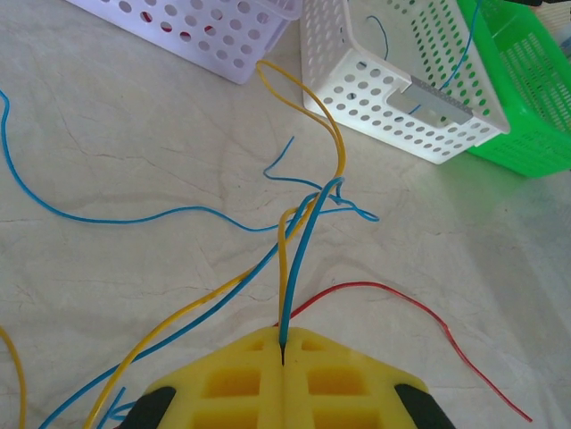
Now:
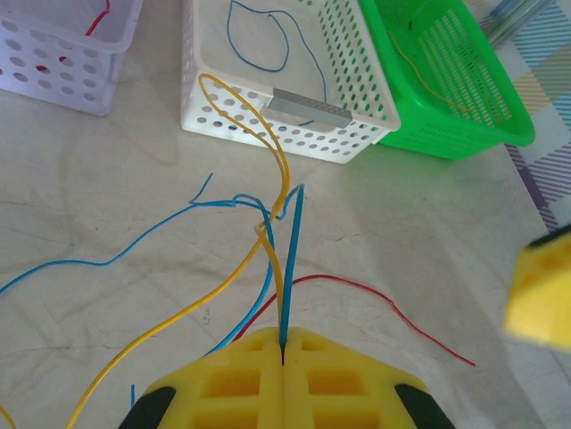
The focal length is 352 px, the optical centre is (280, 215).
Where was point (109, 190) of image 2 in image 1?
[248, 153]
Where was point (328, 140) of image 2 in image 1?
[435, 137]
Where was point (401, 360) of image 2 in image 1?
[497, 359]
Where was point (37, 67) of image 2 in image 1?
[206, 28]
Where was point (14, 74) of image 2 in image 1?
[181, 33]
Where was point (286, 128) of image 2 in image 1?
[403, 119]
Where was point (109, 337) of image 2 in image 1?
[254, 289]
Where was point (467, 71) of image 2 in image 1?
[547, 94]
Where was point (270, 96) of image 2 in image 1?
[409, 83]
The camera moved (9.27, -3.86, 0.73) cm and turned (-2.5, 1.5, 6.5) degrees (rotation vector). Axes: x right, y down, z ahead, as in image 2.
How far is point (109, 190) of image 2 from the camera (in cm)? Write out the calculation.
Same point in image 1: (248, 153)
Lens distortion: small
With the camera's turn undone = (248, 153) rotated by (2.5, -1.5, -6.5) degrees = (231, 141)
Shift in x = 231 - 109 = 122 px
Pixels from centre = 231 - 280 = -49 px
Depth = (focal length * move right - pixels from centre * move ahead) / shift = (352 * 9.27 - (-49) * 0.73) / 122 = (3263.04 - (-35.77)) / 122 = 3298.81 / 122 = 27.0 cm
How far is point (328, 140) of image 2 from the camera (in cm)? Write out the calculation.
Same point in image 1: (435, 137)
Lens distortion: small
With the camera's turn undone = (435, 137) rotated by (2.5, -1.5, -6.5) degrees = (415, 105)
Shift in x = 415 - 328 = 87 px
Pixels from centre = 415 - 280 = 135 px
Depth = (focal length * move right - pixels from centre * move ahead) / shift = (352 * 9.27 - 135 * 0.73) / 87 = (3263.04 - 98.55) / 87 = 3164.49 / 87 = 36.4 cm
